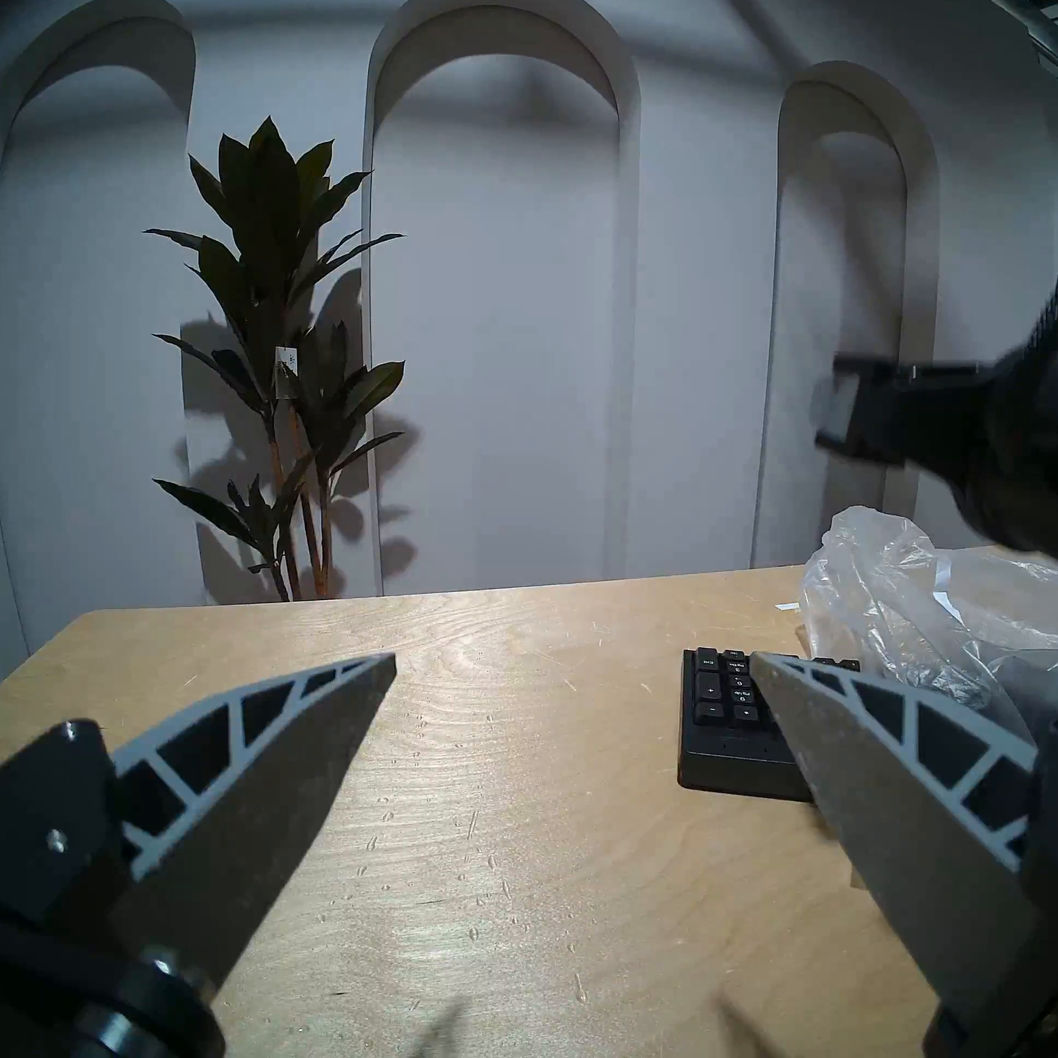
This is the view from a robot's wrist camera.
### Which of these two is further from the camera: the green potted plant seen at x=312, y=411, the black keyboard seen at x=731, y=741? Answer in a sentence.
Of the green potted plant seen at x=312, y=411 and the black keyboard seen at x=731, y=741, the one with the larger depth is the green potted plant.

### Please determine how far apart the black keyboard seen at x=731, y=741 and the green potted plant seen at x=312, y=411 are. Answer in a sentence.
Measured in 3D, the distance from the black keyboard seen at x=731, y=741 to the green potted plant seen at x=312, y=411 is 1341mm.

